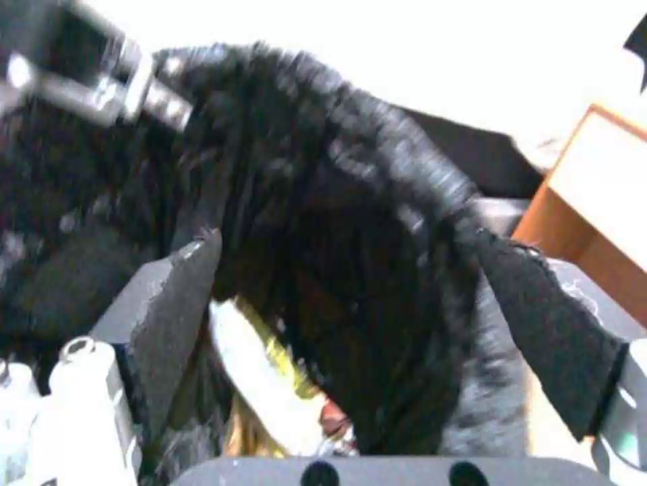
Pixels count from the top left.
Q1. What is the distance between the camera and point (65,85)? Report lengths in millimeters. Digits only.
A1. 156

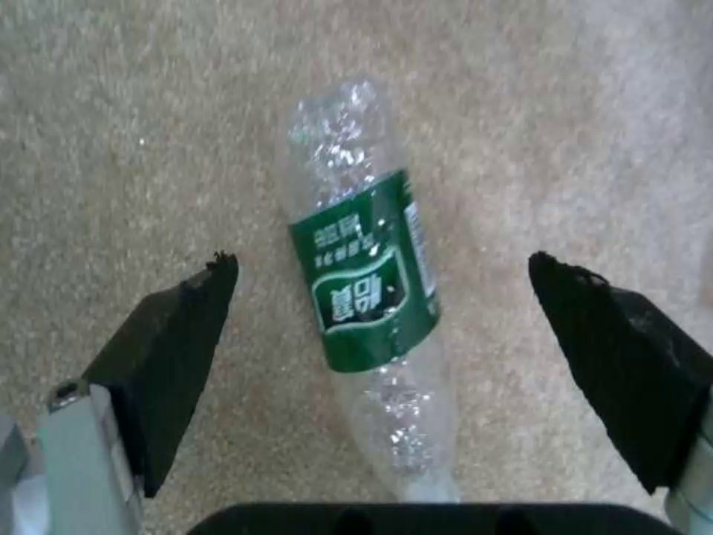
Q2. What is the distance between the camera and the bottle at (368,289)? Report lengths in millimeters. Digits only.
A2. 150

